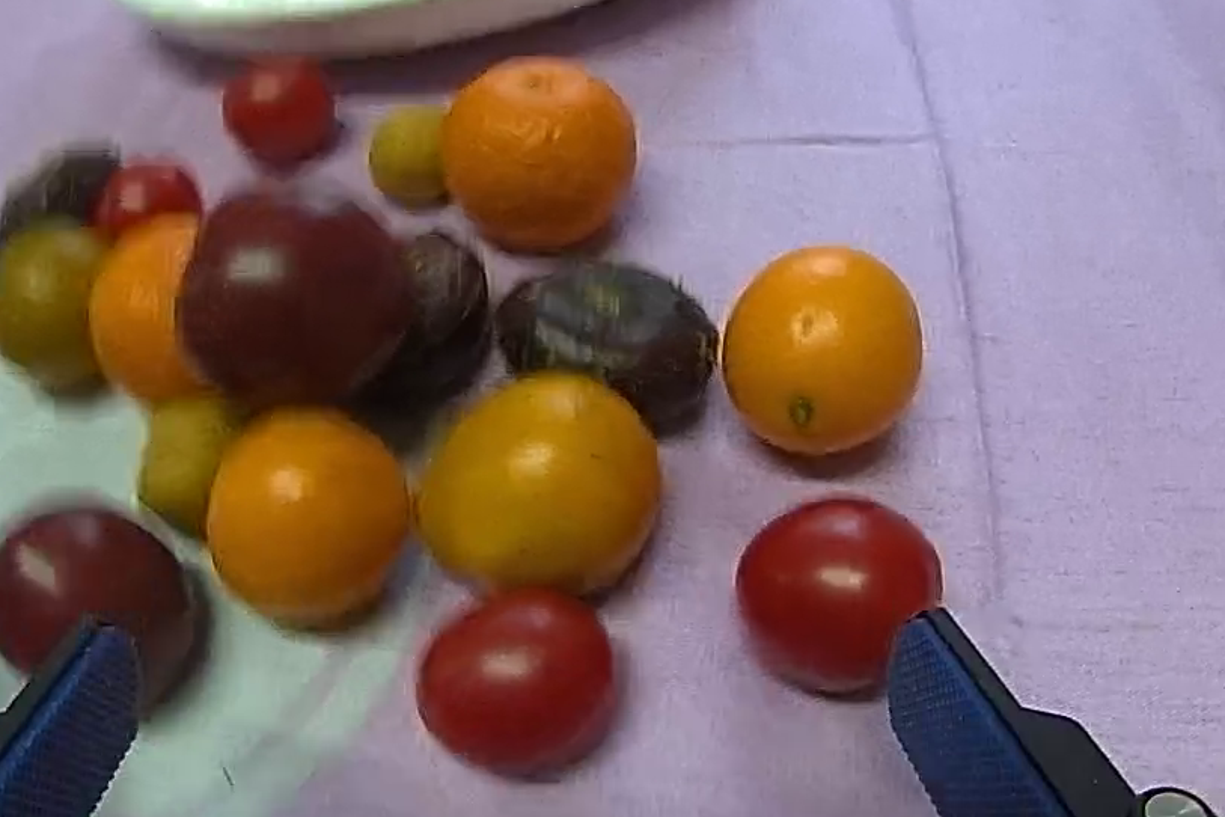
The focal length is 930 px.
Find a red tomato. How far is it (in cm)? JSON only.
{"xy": [517, 679], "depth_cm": 12.7}
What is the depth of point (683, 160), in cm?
23.6
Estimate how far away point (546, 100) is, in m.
0.20
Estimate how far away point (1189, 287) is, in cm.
17.8
